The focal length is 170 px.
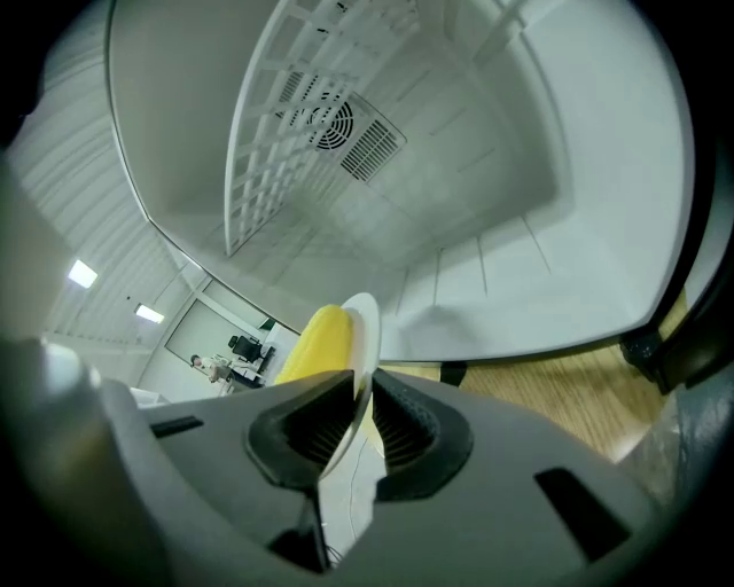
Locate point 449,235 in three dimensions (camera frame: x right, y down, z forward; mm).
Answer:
(131, -87, 252)

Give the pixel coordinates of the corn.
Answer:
(314, 341)

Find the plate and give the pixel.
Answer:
[362,334]

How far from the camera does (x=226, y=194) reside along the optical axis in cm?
12.2

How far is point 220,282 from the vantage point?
8.51 inches

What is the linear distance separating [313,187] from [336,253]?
0.135 metres

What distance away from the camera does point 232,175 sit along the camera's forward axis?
0.106 metres

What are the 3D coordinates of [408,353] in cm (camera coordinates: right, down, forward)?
(5.0, 7.5, 19.5)

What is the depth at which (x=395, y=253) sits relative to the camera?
34.2 cm

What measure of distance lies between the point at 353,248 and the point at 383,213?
11.1cm

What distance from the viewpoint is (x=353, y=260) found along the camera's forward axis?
0.370 meters

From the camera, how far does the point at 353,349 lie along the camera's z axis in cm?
13.7

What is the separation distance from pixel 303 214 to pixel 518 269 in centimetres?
35.7

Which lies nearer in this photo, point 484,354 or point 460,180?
point 484,354

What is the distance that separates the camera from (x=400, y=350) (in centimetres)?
20.8

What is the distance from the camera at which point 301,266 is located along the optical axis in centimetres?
29.4

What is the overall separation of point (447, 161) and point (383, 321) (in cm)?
24.6

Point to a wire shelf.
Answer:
[287, 125]

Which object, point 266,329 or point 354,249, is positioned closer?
point 354,249

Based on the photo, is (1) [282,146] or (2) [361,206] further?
(2) [361,206]
